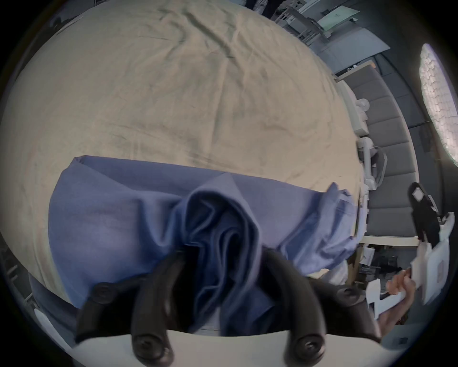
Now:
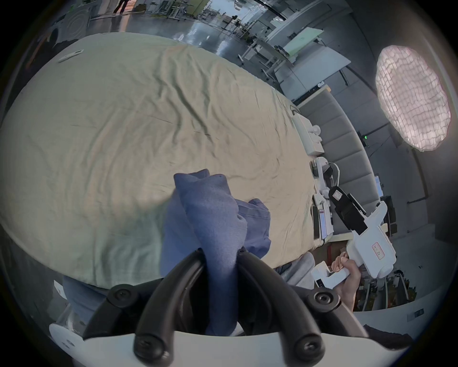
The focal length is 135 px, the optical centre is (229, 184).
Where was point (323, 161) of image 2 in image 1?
[370, 143]
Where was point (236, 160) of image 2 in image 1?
[278, 103]
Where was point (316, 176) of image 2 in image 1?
[361, 160]
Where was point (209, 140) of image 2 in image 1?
[233, 64]
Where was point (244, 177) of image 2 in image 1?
[292, 133]
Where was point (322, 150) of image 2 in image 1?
[367, 130]
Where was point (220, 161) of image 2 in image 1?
[251, 96]
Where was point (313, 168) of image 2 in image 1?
[359, 150]
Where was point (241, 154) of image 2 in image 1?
[286, 98]
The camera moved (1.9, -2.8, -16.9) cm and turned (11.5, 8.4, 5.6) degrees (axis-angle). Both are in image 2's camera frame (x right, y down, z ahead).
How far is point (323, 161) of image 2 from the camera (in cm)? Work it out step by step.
In image 1: (370, 143)
Lens distortion: too large to triangulate
Estimated depth ≈ 68.8 cm
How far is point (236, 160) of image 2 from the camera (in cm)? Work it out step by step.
In image 1: (278, 103)
Lens distortion: too large to triangulate
Estimated depth ≈ 38.7 cm
